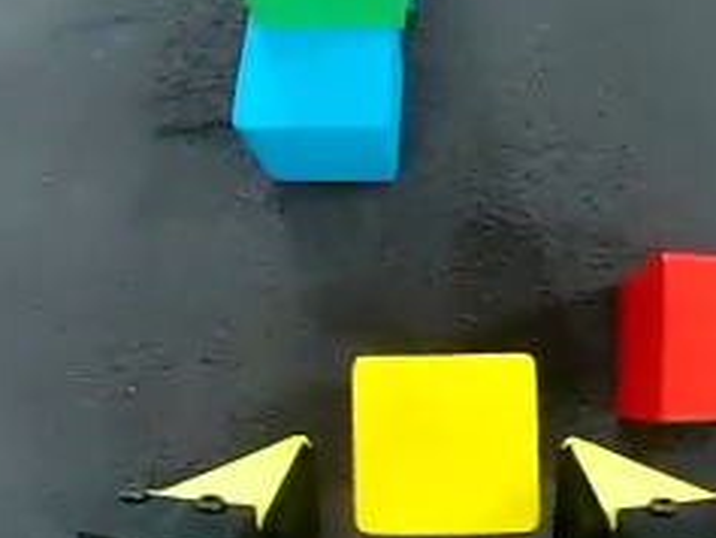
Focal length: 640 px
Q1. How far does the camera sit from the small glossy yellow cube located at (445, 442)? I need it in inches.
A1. about 3.9 in

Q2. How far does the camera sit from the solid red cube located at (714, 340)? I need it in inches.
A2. about 4.2 in

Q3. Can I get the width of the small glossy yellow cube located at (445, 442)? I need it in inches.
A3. about 1.2 in

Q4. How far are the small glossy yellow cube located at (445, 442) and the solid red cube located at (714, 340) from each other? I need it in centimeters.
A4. about 5.2 cm

